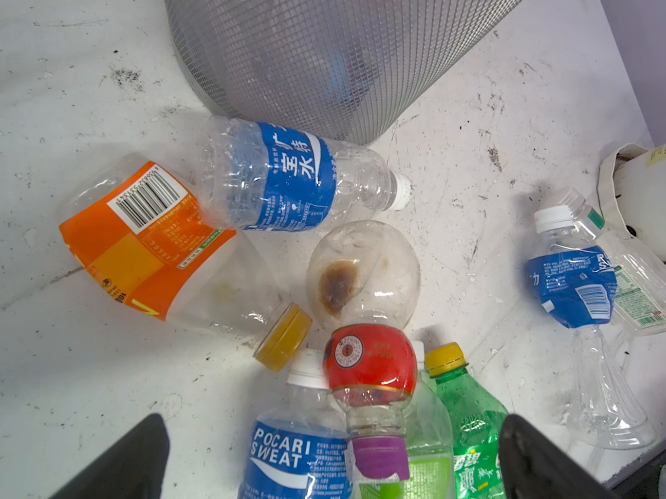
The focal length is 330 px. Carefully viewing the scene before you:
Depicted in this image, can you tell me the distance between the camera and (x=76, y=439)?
190mm

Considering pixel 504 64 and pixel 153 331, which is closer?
pixel 153 331

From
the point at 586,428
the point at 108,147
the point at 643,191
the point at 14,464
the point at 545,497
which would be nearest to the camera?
the point at 545,497

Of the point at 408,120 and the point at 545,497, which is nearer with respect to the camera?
the point at 545,497

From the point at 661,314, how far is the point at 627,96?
0.362 meters

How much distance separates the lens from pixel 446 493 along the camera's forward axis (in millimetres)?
197

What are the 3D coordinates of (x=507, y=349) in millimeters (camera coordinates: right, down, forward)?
(167, 90, 313)

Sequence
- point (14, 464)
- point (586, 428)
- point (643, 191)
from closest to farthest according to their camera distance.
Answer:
point (14, 464) < point (586, 428) < point (643, 191)

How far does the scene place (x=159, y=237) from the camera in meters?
0.199

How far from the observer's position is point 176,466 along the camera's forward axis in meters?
0.203

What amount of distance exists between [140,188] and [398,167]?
218 millimetres

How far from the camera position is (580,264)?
30.5 cm

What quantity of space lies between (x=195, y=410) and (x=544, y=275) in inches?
12.34

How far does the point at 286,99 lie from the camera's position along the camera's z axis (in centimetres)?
21.1

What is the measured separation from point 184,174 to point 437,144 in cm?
24.3

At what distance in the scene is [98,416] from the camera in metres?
0.195

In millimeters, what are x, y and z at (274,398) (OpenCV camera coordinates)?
(-41, 97, 231)

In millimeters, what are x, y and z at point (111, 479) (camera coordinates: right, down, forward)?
(-48, 47, 72)

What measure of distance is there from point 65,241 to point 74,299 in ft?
0.151

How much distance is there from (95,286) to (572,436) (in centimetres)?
42.6

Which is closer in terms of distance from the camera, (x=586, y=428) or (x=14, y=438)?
(x=14, y=438)

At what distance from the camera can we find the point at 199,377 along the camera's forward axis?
0.715 feet

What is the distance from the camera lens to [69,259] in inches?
8.13
